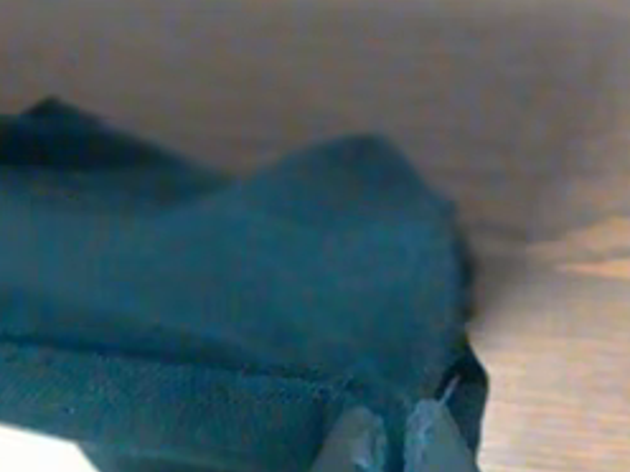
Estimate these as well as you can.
From the look of it, pixel 616,64 is 18.7 in from the camera.
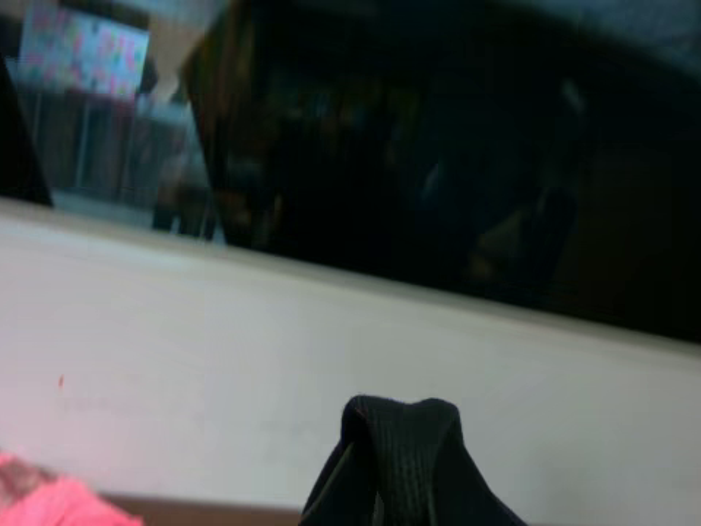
From the look of it, pixel 649,282 is 30.6 in from the camera.
